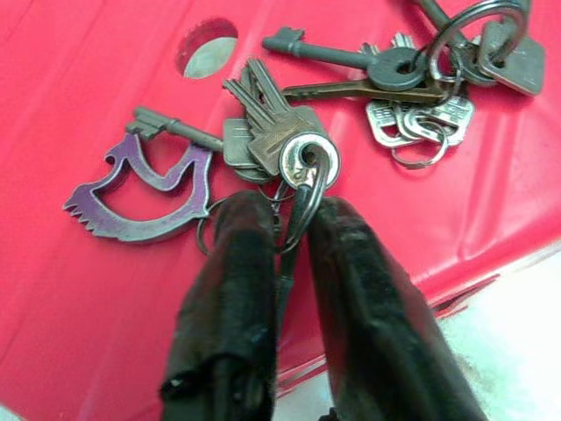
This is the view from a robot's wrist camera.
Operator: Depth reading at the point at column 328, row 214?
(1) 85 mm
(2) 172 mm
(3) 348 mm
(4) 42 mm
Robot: 1
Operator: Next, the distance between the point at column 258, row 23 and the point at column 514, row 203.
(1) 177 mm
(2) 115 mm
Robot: 2
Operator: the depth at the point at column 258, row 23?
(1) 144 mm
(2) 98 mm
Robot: 1
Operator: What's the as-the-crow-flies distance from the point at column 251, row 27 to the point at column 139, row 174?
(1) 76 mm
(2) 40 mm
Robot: 1
